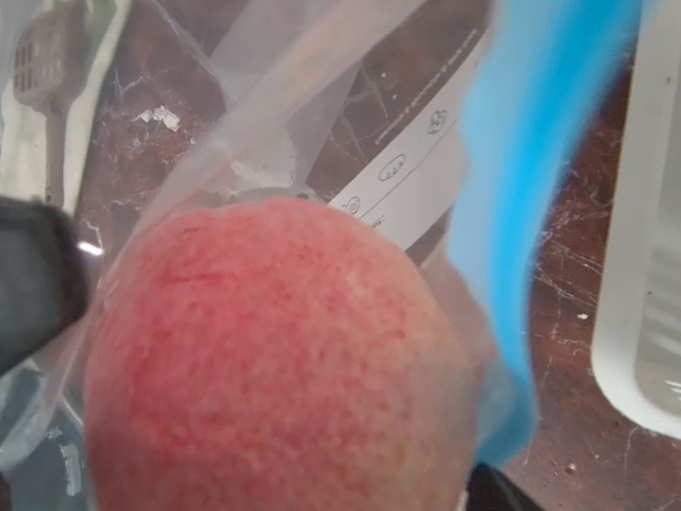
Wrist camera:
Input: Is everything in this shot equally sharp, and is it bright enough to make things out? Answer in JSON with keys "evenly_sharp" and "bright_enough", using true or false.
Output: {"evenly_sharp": false, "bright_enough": true}
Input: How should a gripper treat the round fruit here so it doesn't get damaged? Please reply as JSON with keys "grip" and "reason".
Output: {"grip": "gentle, with light and even pressure", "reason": "soft fruit bruises easily"}
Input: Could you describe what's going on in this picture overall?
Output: A round, fuzzy-looking fruit with pinkish-red and pale yellow skin fills much of the foreground, close to the camera. Around it are clear plastic, a bright blue strip, a white printed paper and a white plastic container, all over a mottled reddish-brown surface. A grey slotted utensil lies in the upper left corner.
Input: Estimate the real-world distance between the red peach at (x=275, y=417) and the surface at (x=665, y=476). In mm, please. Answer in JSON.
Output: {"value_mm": 230}
